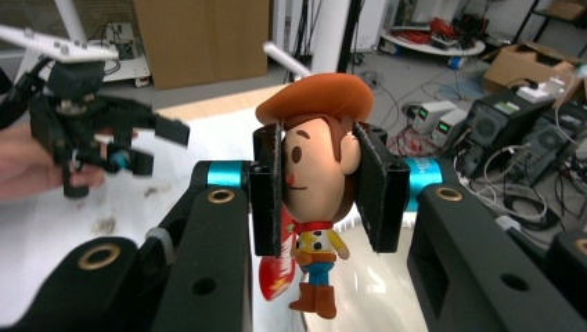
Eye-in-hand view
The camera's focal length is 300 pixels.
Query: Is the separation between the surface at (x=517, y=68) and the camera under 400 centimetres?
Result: Yes
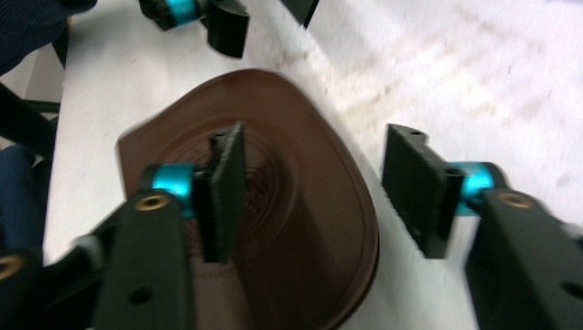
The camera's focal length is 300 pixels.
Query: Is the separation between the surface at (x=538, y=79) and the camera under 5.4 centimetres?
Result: No
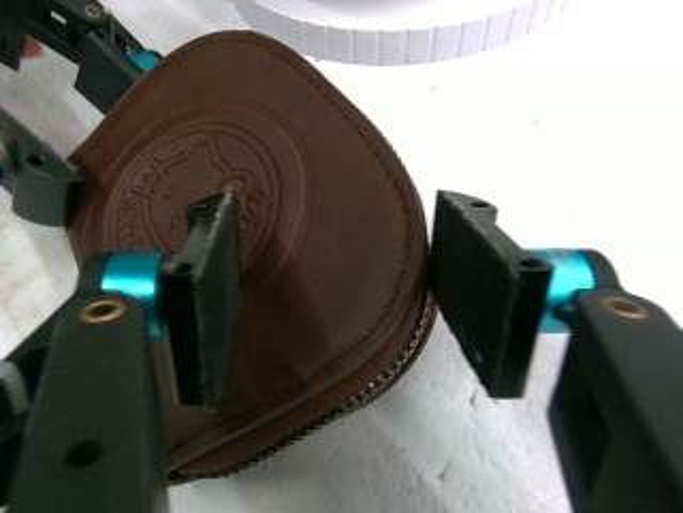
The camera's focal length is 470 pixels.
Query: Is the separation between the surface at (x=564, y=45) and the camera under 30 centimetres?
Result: Yes
